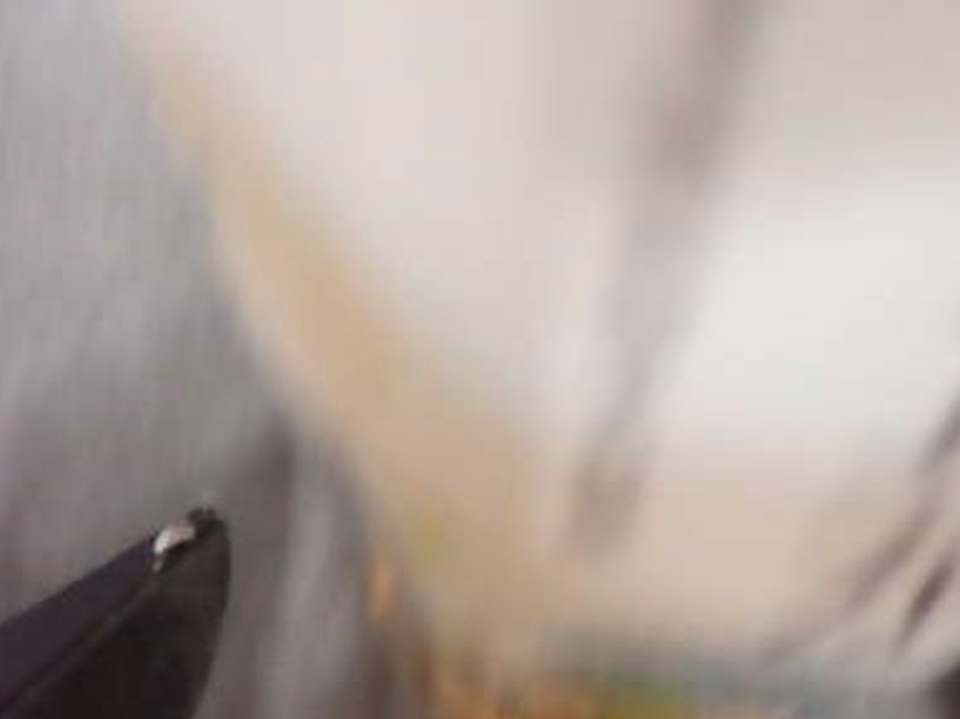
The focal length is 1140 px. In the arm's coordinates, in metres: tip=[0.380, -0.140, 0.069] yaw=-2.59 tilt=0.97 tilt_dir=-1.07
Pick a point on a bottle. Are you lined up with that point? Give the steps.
Bottle: pixel (685, 161)
Spot straight below the gripper: (590, 642)
Error right in the image ≈ -0.004 m
Error up in the image ≈ -0.015 m, after correcting for the viewing angle (in raw pixels, the point is above the landing spot)
Image right, in the arm's axes = (cos(yaw), sin(yaw)) = (cos(-2.59), sin(-2.59)) = (-0.852, -0.524)
Image up, in the arm's axes = (-sin(yaw), cos(yaw)) = (0.524, -0.852)
Move = error right · image right + error up · image up = -0.004 · (-0.852, -0.524) + (-0.015) · (0.524, -0.852) = (-0.004, 0.015) m
New position = tip + move = (0.380, -0.140) + (-0.004, 0.015) = (0.376, -0.125) m
Distance to move = √((-0.004)² + 0.015²) = 0.016 m
Lined up (within 0.02 m)? 0.016 < 0.02, so yes
